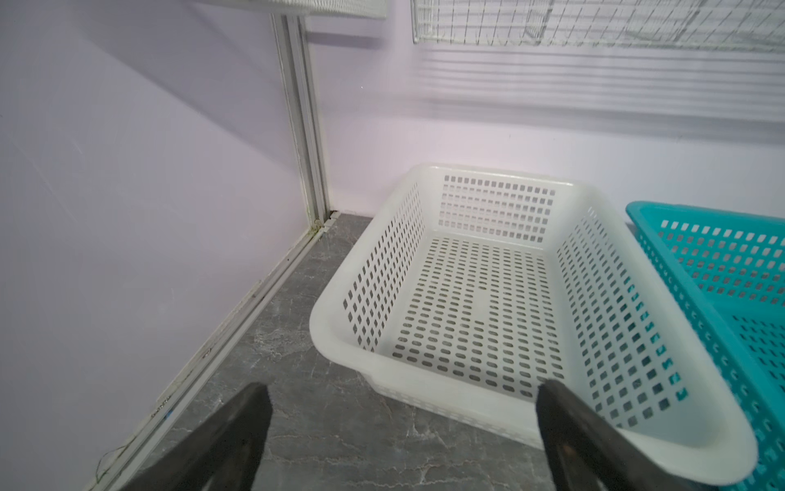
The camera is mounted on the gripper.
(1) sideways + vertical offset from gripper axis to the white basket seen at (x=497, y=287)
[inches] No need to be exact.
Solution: right by 5 in, down by 5 in
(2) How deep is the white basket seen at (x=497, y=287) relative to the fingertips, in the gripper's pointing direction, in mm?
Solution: 240 mm
